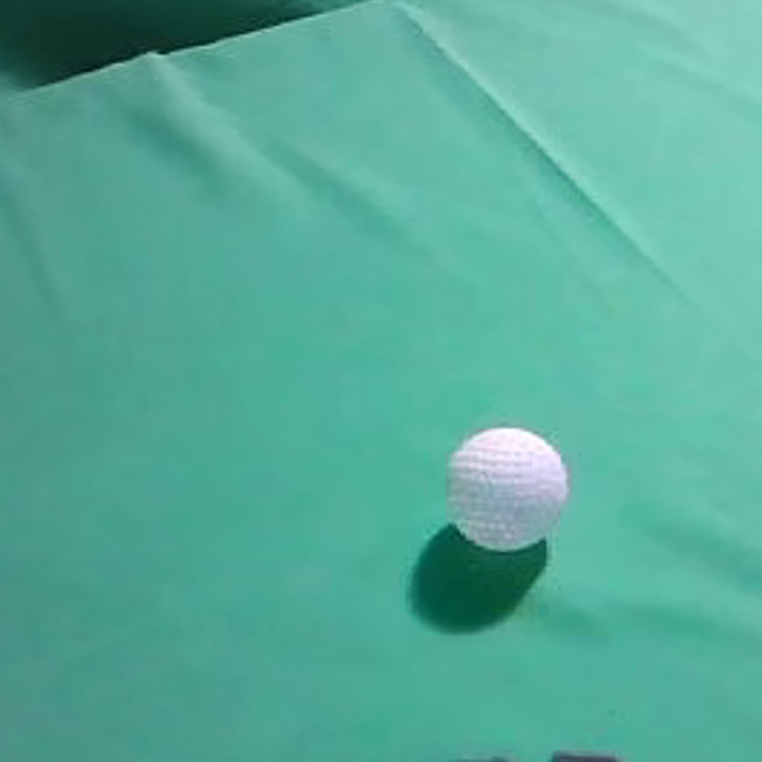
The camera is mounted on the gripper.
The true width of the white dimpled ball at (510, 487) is 3.7 centimeters.
